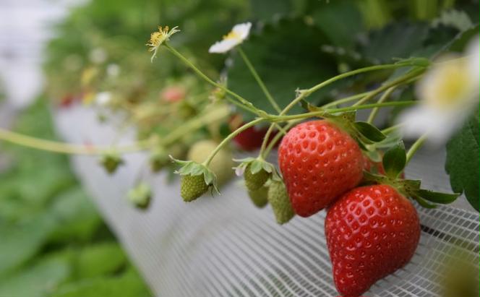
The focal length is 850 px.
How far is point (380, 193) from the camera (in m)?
0.33
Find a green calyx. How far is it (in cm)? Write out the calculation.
Location: (406, 185)
Edge pixels: (382, 164), (448, 203)
Apparent span = √((448 − 382)² + (203 − 164)²) = 77 px
Actual span ≈ 3.1 cm
Distance = focal length × actual span ÷ apparent span = 850 × 3.1 ÷ 77 = 34.2 cm
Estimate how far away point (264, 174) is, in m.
0.35
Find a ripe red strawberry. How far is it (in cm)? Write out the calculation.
Location: (318, 165)
Edge pixels: (306, 216), (329, 121)
Apparent span = √((329 − 306)² + (216 − 121)²) = 98 px
Actual span ≈ 3.9 cm
Distance = focal length × actual span ÷ apparent span = 850 × 3.9 ÷ 98 = 33.8 cm
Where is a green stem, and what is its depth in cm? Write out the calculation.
Location: (338, 110)
Edge pixels: (267, 118), (416, 101)
Apparent span = √((416 − 267)² + (118 − 101)²) = 150 px
Actual span ≈ 6.0 cm
Distance = focal length × actual span ÷ apparent span = 850 × 6.0 ÷ 150 = 34.0 cm
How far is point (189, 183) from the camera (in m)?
0.34
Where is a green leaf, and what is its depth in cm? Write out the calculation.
Location: (282, 64)
Edge pixels: (231, 89), (325, 40)
Apparent span = √((325 − 231)² + (89 − 40)²) = 106 px
Actual span ≈ 5.8 cm
Distance = focal length × actual span ÷ apparent span = 850 × 5.8 ÷ 106 = 46.5 cm
